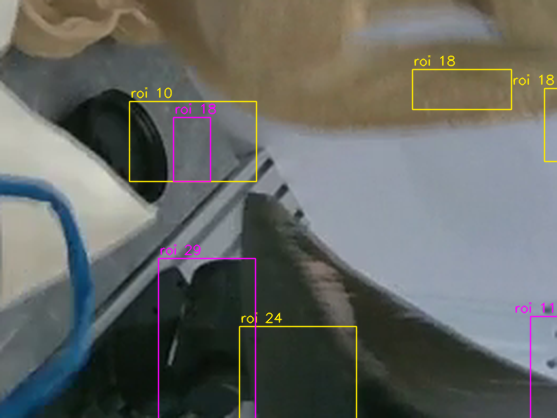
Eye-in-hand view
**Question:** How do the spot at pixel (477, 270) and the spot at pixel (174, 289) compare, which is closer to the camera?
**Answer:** the spot at pixel (174, 289)

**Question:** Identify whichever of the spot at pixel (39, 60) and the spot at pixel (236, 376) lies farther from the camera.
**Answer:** the spot at pixel (39, 60)

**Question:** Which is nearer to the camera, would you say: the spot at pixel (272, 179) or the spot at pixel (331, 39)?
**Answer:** the spot at pixel (331, 39)

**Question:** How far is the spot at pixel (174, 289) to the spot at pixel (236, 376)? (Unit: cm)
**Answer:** 17.0 cm

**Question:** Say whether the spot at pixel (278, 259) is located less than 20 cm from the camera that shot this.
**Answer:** yep

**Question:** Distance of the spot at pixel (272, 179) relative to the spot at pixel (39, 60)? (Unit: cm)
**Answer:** 29.5 cm

